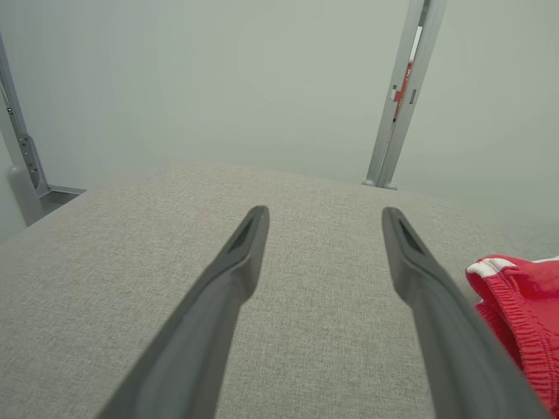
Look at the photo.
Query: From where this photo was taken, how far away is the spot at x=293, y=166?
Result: 79.7 cm.
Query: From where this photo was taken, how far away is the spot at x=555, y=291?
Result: 19.9 cm.
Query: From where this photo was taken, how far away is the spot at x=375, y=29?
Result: 59.8 cm.
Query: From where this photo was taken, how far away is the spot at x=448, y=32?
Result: 57.4 cm.
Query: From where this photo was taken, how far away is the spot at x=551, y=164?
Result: 67.5 cm.
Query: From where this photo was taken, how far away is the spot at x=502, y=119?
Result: 64.1 cm.
